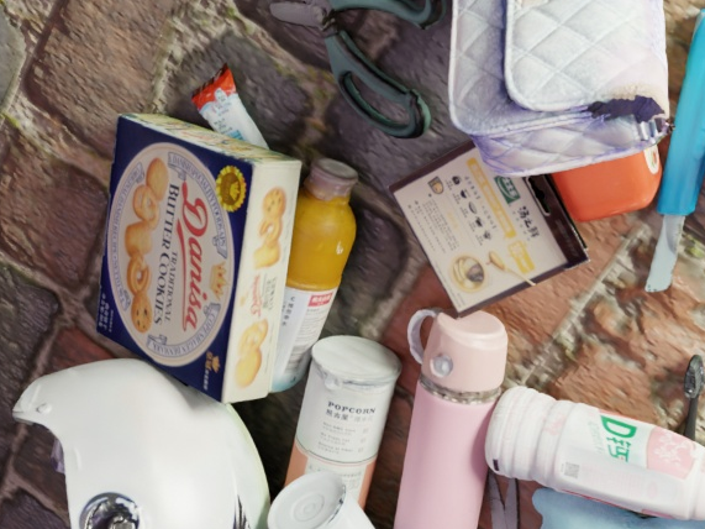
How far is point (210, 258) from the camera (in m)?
0.84
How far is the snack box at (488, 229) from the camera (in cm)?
81.2
